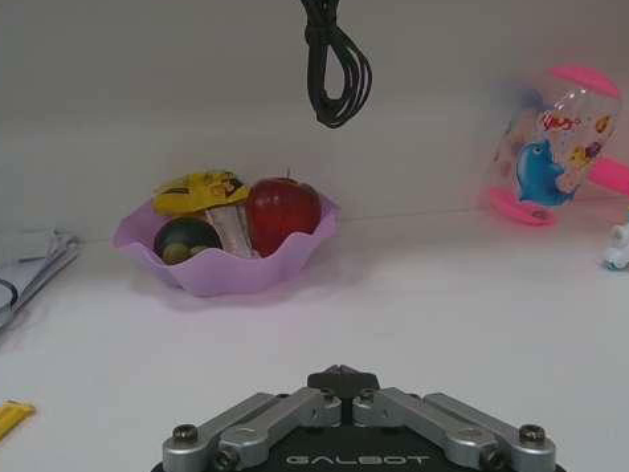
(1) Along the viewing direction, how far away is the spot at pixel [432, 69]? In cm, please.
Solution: Estimated at 59.2 centimeters.
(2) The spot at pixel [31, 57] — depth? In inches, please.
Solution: Depth: 21.4 inches.
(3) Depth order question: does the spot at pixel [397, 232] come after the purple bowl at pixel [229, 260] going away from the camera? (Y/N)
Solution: Y.
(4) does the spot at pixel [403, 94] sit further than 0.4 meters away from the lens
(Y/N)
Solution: Y.
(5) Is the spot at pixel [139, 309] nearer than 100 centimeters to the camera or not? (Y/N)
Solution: Y.
